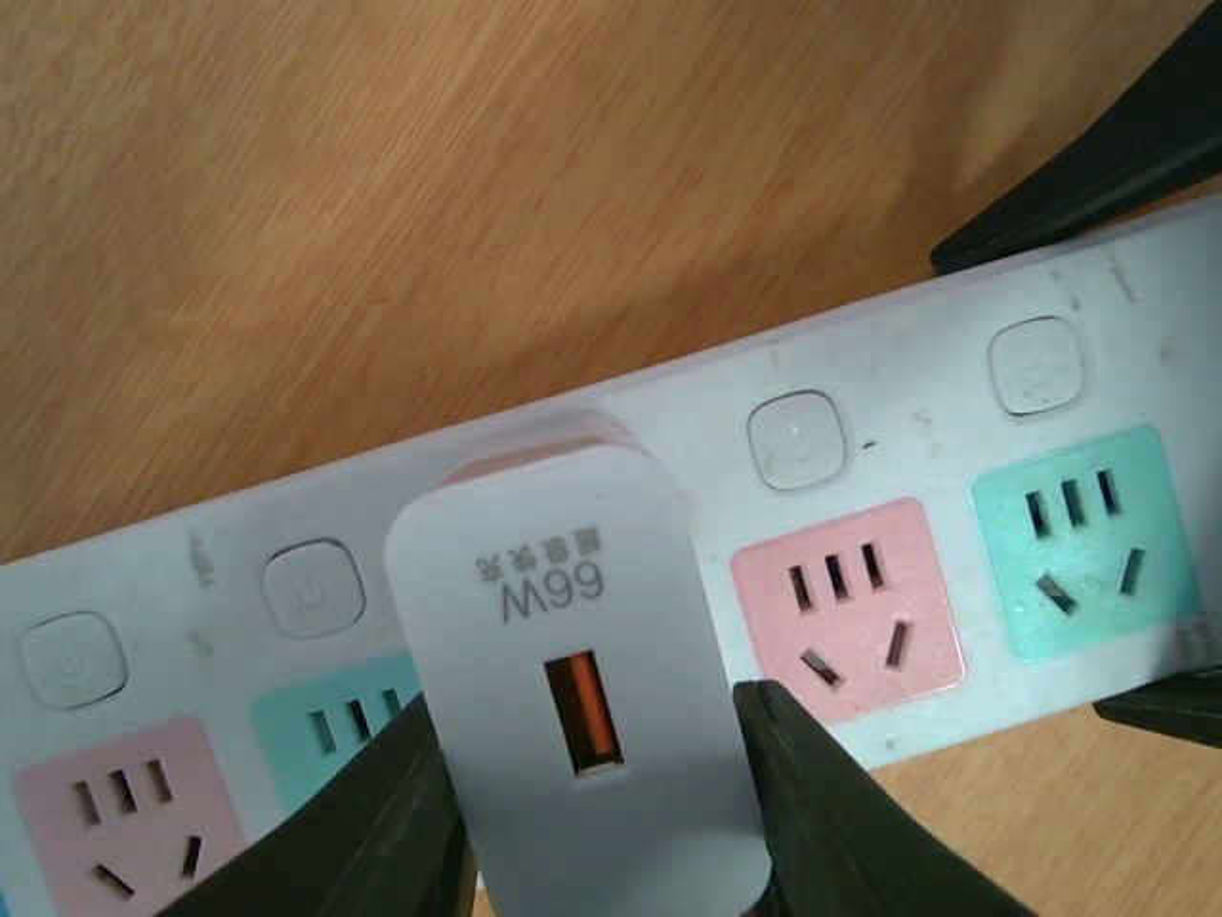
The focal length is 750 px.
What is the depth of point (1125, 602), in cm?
12.6
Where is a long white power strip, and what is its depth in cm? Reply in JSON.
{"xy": [948, 482], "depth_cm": 12.3}
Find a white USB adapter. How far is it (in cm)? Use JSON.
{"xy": [548, 591], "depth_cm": 7.3}
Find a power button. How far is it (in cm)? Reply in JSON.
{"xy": [73, 660], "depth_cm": 12.1}
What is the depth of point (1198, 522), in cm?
12.5
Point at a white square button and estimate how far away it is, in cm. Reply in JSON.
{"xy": [1033, 354], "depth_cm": 12.2}
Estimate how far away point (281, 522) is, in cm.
11.9
